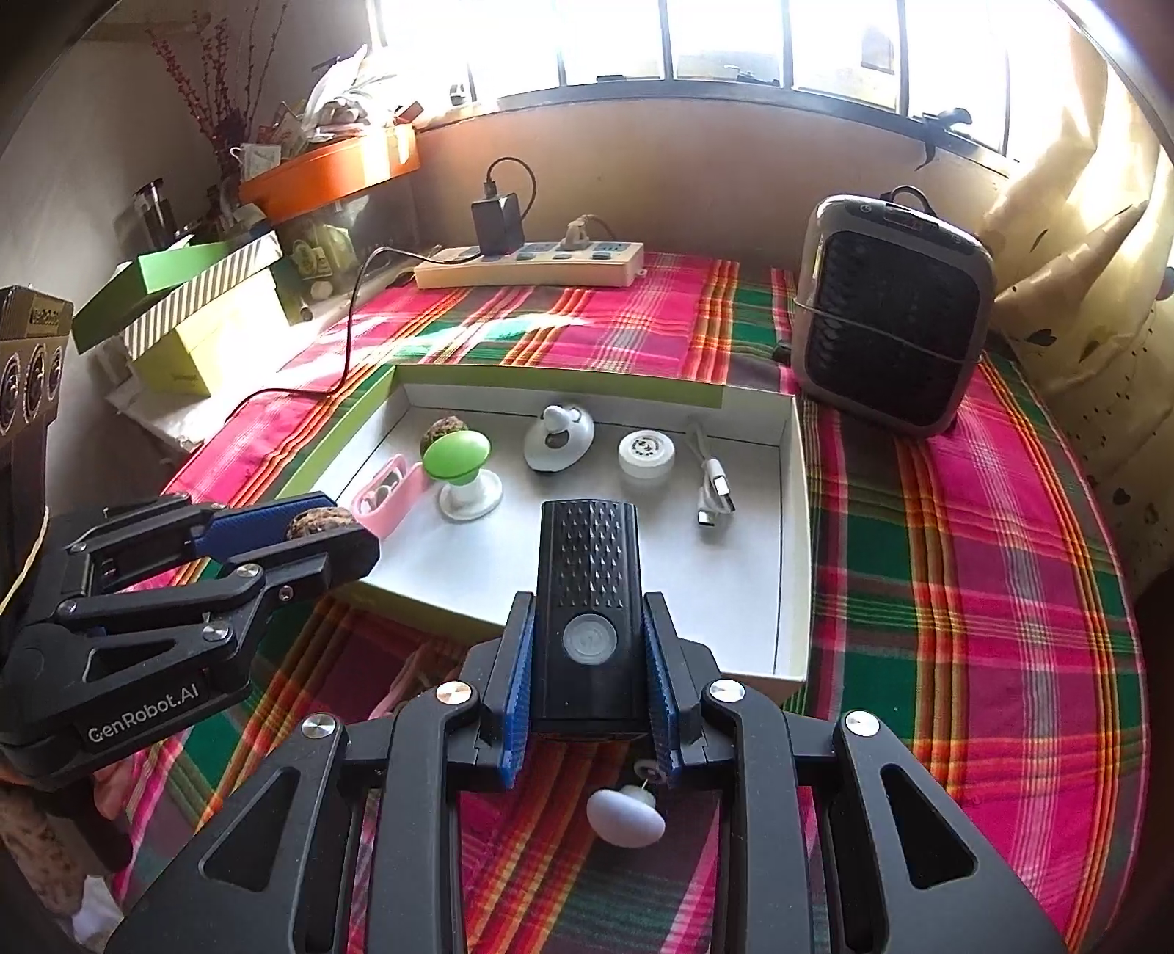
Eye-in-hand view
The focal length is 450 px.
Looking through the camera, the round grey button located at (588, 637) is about 103mm away.
